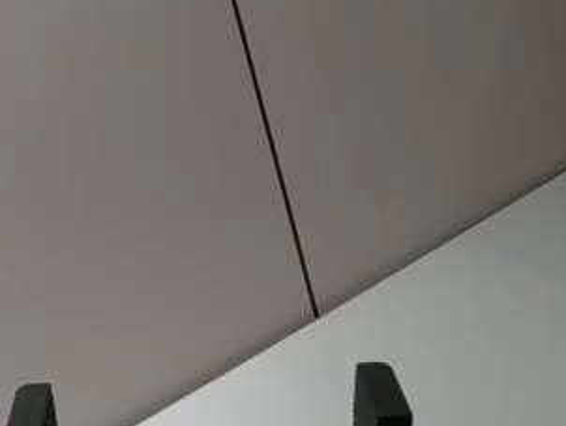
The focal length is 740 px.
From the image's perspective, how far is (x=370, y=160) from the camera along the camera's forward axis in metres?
0.618

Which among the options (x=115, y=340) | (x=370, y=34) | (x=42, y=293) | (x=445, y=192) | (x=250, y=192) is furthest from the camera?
(x=445, y=192)

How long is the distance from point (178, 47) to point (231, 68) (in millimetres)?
45

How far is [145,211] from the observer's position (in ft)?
1.668

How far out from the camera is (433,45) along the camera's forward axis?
2.075 ft

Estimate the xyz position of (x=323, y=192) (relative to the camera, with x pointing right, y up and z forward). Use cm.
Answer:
(3.0, 1.7, 59.7)

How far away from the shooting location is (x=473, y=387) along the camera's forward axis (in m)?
0.520

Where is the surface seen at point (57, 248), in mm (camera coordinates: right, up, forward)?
(-149, -24, 476)

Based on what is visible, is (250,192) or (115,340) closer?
(115,340)

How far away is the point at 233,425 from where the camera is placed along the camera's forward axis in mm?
528

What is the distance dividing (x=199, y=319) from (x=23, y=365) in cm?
13.4

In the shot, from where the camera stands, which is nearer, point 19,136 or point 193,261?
point 19,136

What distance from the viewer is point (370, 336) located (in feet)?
1.956

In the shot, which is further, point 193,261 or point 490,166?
point 490,166

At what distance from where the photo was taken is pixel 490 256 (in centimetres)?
66.0

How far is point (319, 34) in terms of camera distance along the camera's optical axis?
1.849 ft

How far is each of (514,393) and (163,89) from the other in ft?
0.986

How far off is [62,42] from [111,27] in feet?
0.115

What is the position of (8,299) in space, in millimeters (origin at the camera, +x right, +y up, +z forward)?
(-177, -56, 463)

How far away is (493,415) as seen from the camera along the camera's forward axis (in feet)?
1.618

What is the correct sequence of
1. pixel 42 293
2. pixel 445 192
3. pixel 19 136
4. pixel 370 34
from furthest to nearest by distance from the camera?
pixel 445 192
pixel 370 34
pixel 42 293
pixel 19 136

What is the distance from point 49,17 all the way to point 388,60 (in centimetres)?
28.4

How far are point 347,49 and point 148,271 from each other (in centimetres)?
23.0
